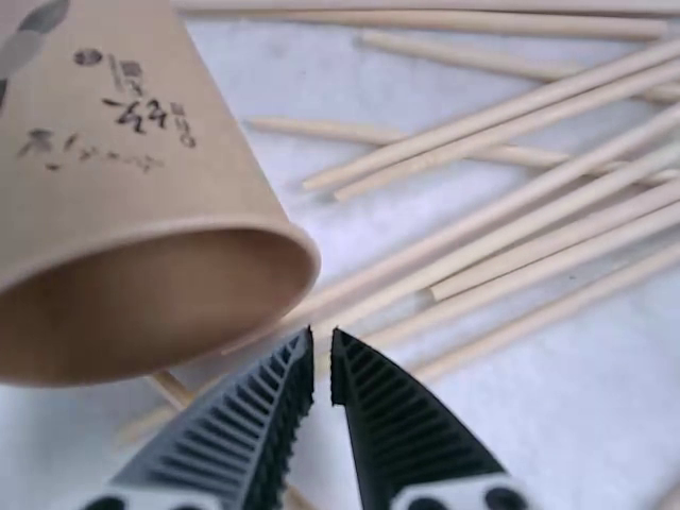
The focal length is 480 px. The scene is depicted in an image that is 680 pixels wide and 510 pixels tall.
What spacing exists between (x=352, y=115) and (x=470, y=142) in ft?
0.12

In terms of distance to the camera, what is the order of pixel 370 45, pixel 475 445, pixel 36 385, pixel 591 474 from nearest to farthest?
pixel 475 445 < pixel 36 385 < pixel 591 474 < pixel 370 45

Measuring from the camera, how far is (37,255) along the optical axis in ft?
0.23

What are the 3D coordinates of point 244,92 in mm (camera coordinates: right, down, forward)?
(-32, -54, 160)

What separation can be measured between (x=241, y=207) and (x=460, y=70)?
101mm

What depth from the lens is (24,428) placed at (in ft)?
0.49

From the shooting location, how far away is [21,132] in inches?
3.23

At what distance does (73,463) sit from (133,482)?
0.08 m

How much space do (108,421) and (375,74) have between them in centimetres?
13.6

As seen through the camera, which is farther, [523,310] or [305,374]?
[523,310]

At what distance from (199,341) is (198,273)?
0.02m

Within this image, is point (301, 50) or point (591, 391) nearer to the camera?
point (591, 391)

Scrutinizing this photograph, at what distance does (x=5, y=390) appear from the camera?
0.494 ft

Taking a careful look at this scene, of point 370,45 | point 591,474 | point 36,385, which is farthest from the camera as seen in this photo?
point 370,45

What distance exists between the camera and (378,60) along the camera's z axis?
156mm

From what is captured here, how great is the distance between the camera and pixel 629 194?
0.14 metres

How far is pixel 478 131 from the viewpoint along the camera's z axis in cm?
14.8

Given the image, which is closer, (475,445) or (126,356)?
(475,445)

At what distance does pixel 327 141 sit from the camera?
0.505 feet

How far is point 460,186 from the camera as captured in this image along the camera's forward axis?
0.15 meters

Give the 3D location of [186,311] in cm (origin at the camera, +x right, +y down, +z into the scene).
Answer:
(-4.3, 1.6, 13.4)

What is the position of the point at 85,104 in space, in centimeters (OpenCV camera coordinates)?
(-4.4, -2.6, 8.4)

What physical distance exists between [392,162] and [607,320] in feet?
0.25
